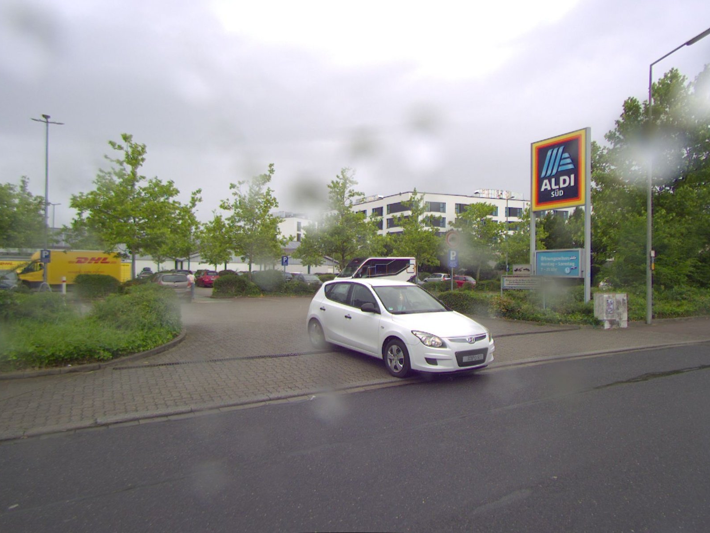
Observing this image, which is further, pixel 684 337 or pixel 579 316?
pixel 579 316

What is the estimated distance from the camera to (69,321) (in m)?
8.20

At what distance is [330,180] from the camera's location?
32707mm

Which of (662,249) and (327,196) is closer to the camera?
(662,249)

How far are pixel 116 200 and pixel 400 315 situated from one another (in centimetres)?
2150

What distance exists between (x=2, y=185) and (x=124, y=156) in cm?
606

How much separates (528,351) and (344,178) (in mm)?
26368

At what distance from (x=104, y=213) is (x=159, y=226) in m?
4.94

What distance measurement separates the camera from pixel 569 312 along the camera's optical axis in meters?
13.6

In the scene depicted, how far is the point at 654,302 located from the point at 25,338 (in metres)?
18.6

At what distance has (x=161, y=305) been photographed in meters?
9.11

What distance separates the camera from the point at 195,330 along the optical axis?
9975 millimetres

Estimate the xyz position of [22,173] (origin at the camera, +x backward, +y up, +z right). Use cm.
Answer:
(-4940, 1005, -3767)

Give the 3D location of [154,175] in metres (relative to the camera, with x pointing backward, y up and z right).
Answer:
(-25.41, 5.09, -11.70)

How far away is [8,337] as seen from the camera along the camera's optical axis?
22.2 feet

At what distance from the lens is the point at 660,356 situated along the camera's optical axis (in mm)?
8453

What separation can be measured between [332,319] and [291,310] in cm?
692

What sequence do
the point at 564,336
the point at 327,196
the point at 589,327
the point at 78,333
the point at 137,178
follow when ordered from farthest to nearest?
the point at 327,196, the point at 137,178, the point at 589,327, the point at 564,336, the point at 78,333

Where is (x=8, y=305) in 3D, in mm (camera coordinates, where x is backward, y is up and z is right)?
(-7656, -661, -6105)

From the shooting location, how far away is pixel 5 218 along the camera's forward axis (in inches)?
835

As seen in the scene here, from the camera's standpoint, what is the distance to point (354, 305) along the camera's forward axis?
8069mm

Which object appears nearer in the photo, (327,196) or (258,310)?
(258,310)

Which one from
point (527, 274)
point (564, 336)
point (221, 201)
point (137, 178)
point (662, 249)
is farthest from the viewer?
point (221, 201)
